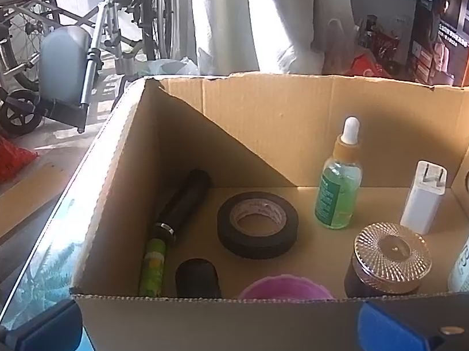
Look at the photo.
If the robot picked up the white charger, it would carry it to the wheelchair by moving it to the left in the frame.
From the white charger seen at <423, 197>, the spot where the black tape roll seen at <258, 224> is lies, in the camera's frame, 14.1 centimetres to the left, 2.3 centimetres down and 2.3 centimetres forward.
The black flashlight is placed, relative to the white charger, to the left in this shot.
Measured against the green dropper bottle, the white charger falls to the right in the image.
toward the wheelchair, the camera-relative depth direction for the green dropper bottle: farther
